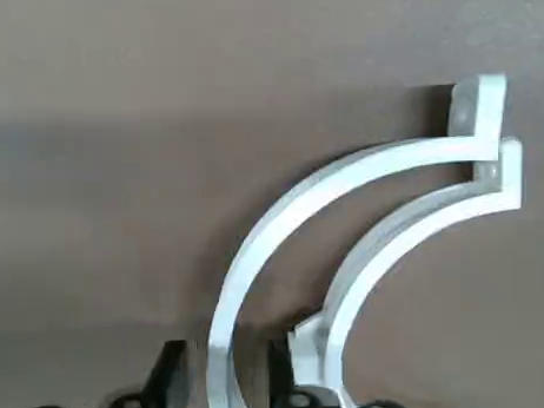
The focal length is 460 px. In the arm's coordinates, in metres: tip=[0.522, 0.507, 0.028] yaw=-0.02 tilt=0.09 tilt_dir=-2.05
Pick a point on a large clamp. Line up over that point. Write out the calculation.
Large clamp: pixel (253, 256)
Going straight down, the gripper lands at: (229, 360)
Offset right in the image: about 0.009 m
Offset up in the image: about 0.037 m
Image right, in the arm's axes = (cos(yaw), sin(yaw)) = (cos(-0.02), sin(-0.02)) = (1.000, -0.020)
Image up, in the arm's axes = (-sin(yaw), cos(yaw)) = (0.020, 1.000)
Move = offset right * image right + offset up * image up = 0.009 * (1.000, -0.020) + 0.037 * (0.020, 1.000) = (0.010, 0.037) m
Goal = tip + move = (0.522, 0.507) + (0.010, 0.037) = (0.532, 0.544) m
Distance to move = sqrt(0.010^2 + 0.037^2) = 0.038 m
Already lined up (within 0.02 m)? 0.038 >= 0.02, so no
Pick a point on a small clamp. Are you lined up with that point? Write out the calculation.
Small clamp: pixel (393, 232)
Going straight down, the gripper lands at: (229, 360)
Offset right in the image: about 0.055 m
Offset up in the image: about 0.043 m
Image right, in the arm's axes = (cos(yaw), sin(yaw)) = (cos(-0.02), sin(-0.02)) = (1.000, -0.020)
Image up, in the arm's axes = (-sin(yaw), cos(yaw)) = (0.020, 1.000)
Move = offset right * image right + offset up * image up = 0.055 * (1.000, -0.020) + 0.043 * (0.020, 1.000) = (0.056, 0.042) m
Goal = tip + move = (0.522, 0.507) + (0.056, 0.042) = (0.578, 0.549) m
Distance to move = sqrt(0.056^2 + 0.042^2) = 0.070 m
Lined up (within 0.02 m)? 0.070 >= 0.02, so no
